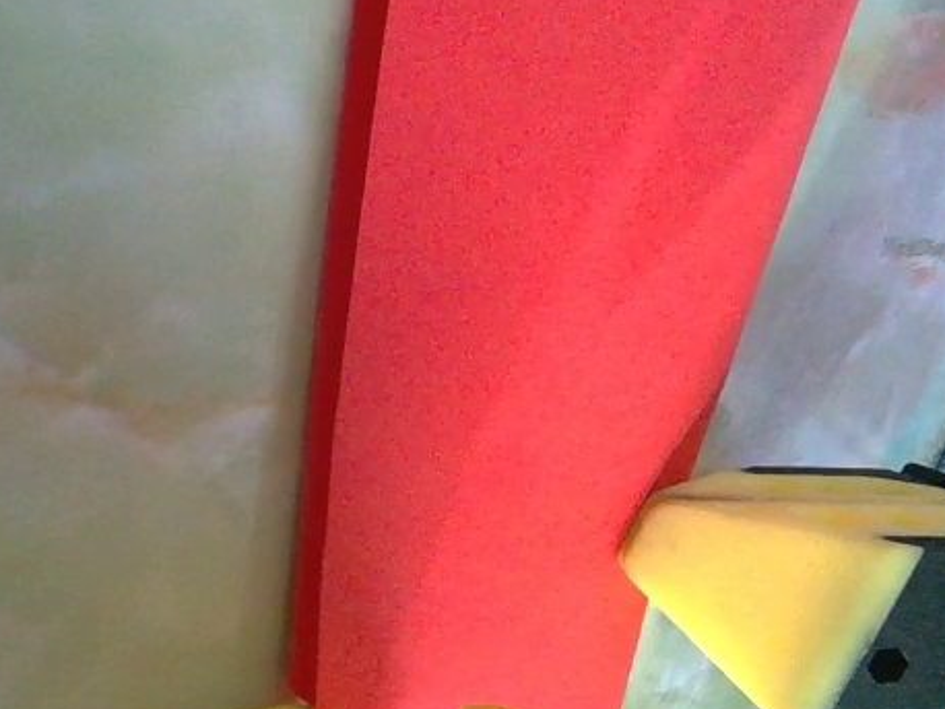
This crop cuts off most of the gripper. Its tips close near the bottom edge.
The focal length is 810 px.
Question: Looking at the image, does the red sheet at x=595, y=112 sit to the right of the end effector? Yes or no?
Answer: yes

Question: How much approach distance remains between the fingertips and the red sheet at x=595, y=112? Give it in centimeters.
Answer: approx. 3.3 cm

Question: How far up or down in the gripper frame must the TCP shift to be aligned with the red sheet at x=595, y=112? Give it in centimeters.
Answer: up: 6.0 cm

